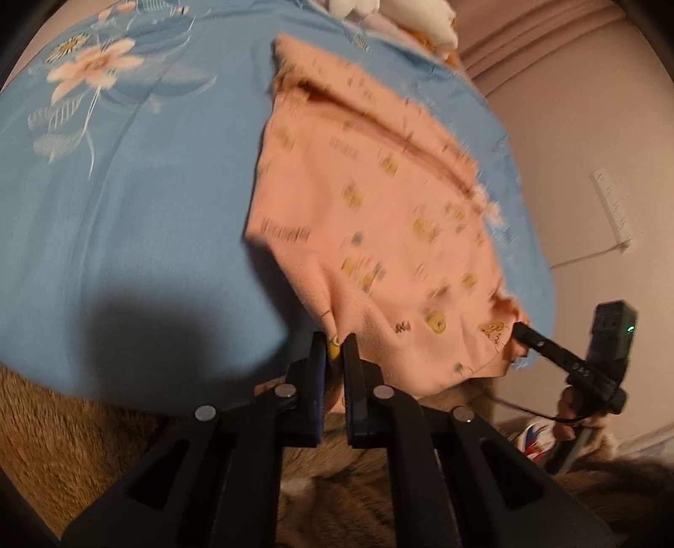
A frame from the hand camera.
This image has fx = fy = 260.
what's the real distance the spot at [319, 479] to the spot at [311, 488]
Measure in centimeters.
1.1 cm
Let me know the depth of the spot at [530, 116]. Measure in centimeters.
102.3 cm
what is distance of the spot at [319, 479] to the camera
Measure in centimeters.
14.6 cm
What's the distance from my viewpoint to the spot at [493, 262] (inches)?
12.8 in
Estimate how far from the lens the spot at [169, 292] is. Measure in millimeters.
104 mm
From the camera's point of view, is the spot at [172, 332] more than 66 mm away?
yes
